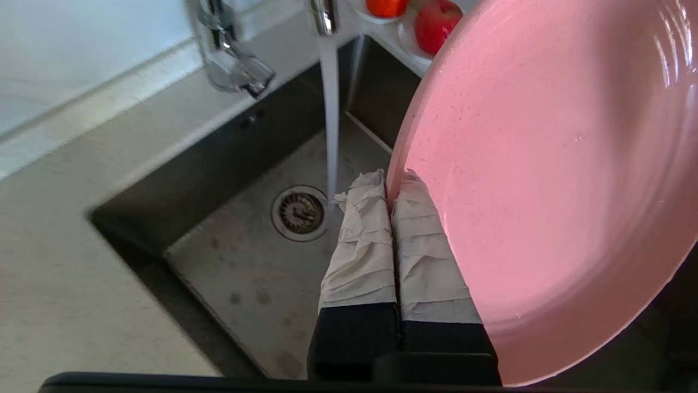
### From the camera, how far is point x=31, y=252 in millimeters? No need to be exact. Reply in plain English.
That's 358 millimeters.

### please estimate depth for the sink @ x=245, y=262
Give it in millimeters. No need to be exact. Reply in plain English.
About 575 millimeters from the camera.

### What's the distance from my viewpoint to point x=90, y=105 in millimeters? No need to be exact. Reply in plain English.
Approximately 413 millimeters.

